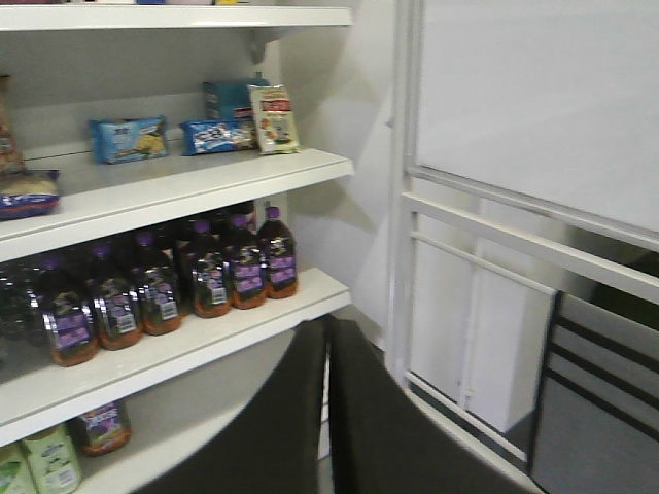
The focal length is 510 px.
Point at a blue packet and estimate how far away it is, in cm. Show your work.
Location: (204, 136)
Endpoints: (184, 138), (254, 132)
Apparent span = √((254 − 184)² + (138 − 132)²) = 70 px
Physical span ≈ 15.6 cm
Distance from the camera = focal length × physical span / apparent span = 510 × 15.6 / 70 = 113.7 cm
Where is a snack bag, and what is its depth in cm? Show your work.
Location: (271, 102)
Endpoints: (268, 86), (280, 152)
Apparent span = √((280 − 268)² + (152 − 86)²) = 67 px
Physical span ≈ 14.6 cm
Distance from the camera = focal length × physical span / apparent span = 510 × 14.6 / 67 = 111.1 cm
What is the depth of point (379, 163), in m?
1.189
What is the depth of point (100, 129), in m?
1.026
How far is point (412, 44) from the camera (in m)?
0.680
